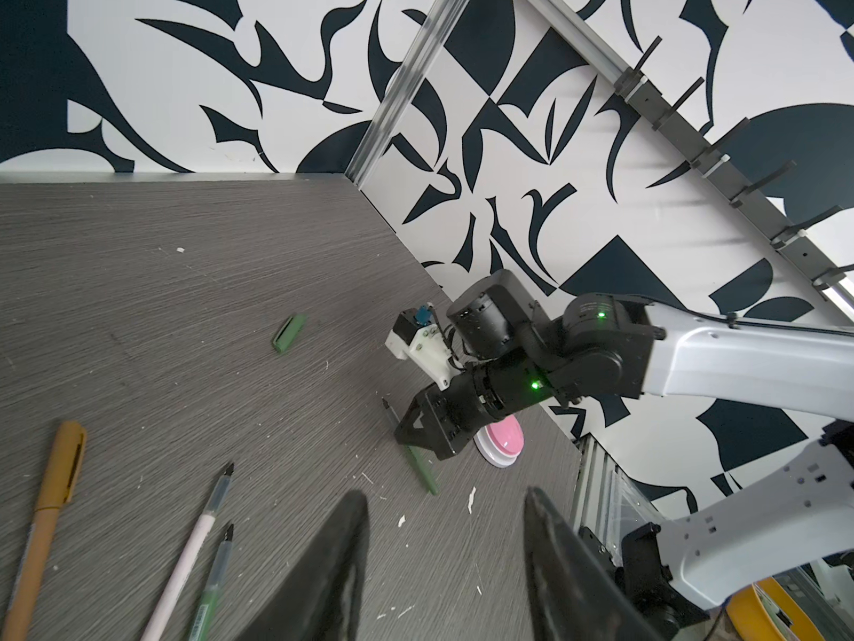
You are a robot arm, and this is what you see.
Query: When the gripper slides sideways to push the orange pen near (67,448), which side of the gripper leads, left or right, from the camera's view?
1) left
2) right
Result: 1) left
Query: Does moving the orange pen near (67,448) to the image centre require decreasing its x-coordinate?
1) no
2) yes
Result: 1) no
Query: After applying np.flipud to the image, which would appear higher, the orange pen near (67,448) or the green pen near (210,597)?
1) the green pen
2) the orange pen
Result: 1) the green pen
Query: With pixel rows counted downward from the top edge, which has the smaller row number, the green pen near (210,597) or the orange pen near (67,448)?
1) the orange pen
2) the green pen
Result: 1) the orange pen
